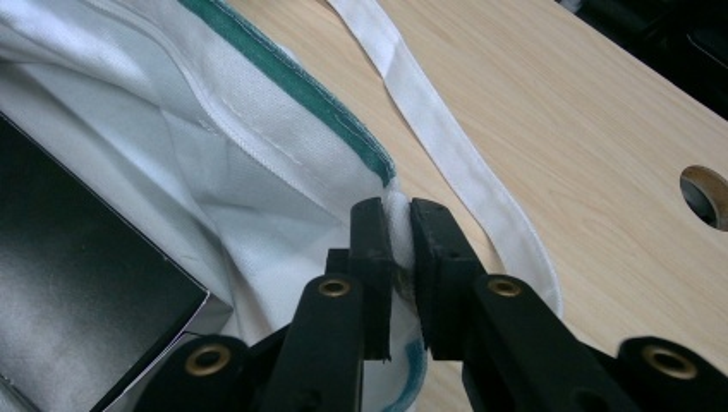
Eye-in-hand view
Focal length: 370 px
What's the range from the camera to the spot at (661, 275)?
8.7 inches
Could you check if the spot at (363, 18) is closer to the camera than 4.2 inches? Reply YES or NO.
NO
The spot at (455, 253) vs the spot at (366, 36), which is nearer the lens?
The spot at (455, 253)
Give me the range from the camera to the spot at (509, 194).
8.5 inches
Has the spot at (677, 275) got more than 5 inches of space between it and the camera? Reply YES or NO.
YES
